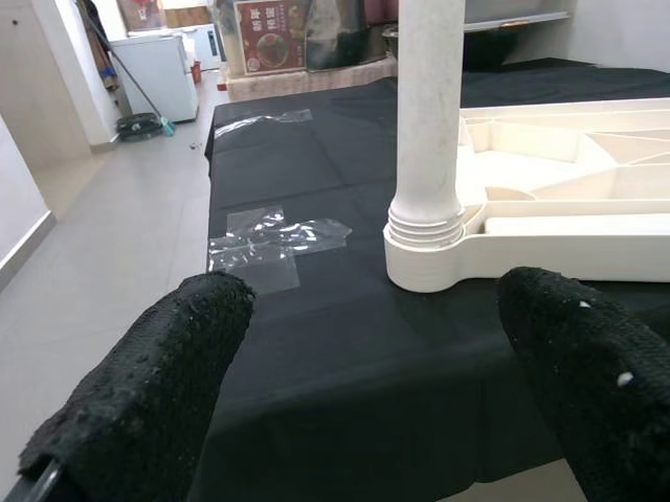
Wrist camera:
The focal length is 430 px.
<question>Determine whether the fitted leg at (428, 115) is positioned at a distance of less than 5.7 in from the camera. True or false?</question>
<answer>False.</answer>
<question>Tell me the distance between the camera and the point at (299, 218). Give it in inches.</question>
<answer>16.6 in.</answer>
<question>Which object lies further away from the lens, the point at (272, 121) or the point at (396, 370)?</question>
<answer>The point at (272, 121).</answer>
